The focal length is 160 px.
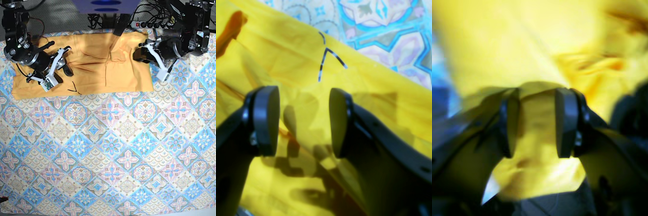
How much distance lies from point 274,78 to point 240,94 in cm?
3.6

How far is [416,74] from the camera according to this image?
0.609ft

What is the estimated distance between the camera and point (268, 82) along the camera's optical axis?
15.3 cm

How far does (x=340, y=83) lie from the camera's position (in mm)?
165

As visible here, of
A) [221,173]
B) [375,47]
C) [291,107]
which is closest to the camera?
[221,173]

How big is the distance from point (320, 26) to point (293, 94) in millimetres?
89

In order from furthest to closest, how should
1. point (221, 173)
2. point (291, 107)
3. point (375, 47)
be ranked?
point (375, 47) > point (291, 107) > point (221, 173)

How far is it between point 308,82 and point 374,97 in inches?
2.62

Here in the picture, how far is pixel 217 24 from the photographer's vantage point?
14.8 cm

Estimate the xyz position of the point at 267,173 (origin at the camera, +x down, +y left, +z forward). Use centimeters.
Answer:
(6.9, 5.9, 16.6)

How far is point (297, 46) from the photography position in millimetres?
163

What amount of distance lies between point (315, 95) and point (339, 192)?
0.097 metres

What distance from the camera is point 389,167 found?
65mm

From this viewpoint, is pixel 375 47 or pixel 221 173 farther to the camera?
pixel 375 47

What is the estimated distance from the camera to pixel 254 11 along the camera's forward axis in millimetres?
175

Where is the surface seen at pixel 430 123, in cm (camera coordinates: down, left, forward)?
(1.5, -10.6, 18.1)

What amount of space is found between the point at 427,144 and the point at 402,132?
2.3 cm

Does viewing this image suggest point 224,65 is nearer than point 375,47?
Yes

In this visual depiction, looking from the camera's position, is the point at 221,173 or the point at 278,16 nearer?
the point at 221,173

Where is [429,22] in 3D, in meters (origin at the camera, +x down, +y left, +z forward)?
(-0.090, -0.109, 0.189)

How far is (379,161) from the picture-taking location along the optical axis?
70 millimetres

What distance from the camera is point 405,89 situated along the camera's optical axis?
0.589 ft

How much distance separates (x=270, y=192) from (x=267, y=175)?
1.7cm
